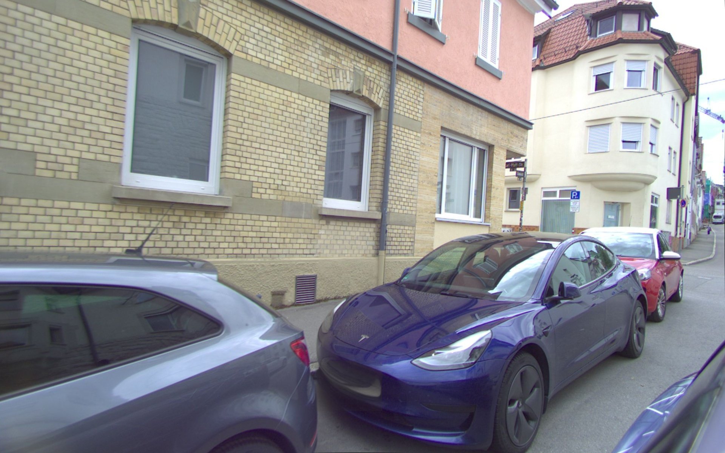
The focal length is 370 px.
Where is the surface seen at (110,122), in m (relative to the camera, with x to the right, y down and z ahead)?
(-2.81, -1.09, 4.26)

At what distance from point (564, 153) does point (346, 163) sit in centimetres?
1880

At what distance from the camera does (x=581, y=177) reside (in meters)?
20.2

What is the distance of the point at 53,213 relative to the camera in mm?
3981

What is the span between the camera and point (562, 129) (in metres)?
21.4

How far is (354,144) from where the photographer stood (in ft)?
23.2

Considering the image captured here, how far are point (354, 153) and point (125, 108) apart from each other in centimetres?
376

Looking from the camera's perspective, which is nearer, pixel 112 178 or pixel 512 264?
pixel 112 178

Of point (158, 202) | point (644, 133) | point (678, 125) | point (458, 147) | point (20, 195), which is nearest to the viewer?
point (20, 195)

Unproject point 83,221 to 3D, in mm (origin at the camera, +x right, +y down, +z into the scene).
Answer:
(-3031, -14, 4144)

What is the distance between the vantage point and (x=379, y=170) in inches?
277

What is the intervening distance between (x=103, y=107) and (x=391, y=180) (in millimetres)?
4660

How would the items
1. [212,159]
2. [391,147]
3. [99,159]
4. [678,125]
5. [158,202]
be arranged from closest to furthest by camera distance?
[99,159] < [158,202] < [212,159] < [391,147] < [678,125]

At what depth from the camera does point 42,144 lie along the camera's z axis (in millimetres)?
3902

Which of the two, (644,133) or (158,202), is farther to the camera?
(644,133)

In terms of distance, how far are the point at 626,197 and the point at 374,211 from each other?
18852 mm

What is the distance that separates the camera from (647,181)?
1924cm

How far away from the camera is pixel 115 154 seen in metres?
4.32

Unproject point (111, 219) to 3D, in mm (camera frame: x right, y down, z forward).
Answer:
(-2828, -28, 4310)

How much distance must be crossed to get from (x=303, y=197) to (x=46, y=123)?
10.5ft

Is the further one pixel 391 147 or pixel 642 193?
pixel 642 193

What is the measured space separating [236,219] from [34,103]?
2435mm

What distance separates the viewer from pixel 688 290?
28.0 feet
